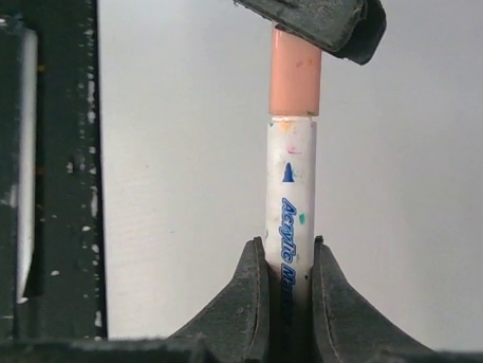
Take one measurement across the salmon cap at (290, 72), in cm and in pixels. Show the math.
True size ~ 1.2 cm
Edges: (271, 72), (321, 73)
Size in the image = sqrt((321 - 271)**2 + (73 - 72)**2) = 50 px
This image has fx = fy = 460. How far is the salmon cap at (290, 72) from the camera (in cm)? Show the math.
Distance = focal length * true size / size in the image = 460 * 1.2 / 50 = 11.0 cm
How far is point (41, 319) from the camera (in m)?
0.323
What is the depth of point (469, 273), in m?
0.334
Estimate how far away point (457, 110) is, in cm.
37.3
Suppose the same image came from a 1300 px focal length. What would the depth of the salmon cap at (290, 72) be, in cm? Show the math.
Distance = focal length * true size / size in the image = 1300 * 1.2 / 50 = 31.2 cm
